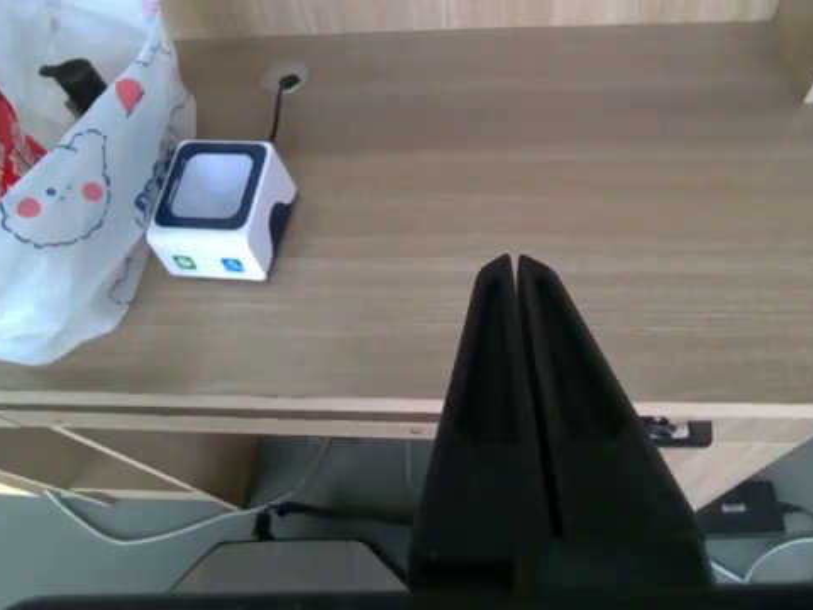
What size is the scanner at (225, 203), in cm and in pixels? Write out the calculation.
Actual size ≈ 12.9 cm
Opposite edges: (199, 276), (248, 141)
Size in pixels = √((248 − 199)² + (276 − 141)²) = 144 px
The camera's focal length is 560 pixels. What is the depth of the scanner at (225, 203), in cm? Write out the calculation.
Depth = focal length × actual size / size in pixels = 560 × 12.9 / 144 = 50.2 cm
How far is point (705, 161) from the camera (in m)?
0.548
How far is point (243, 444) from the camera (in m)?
1.106
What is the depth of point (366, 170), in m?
0.560
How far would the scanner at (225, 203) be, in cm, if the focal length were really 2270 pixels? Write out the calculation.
Depth = focal length × actual size / size in pixels = 2270 × 12.9 / 144 = 203.4 cm
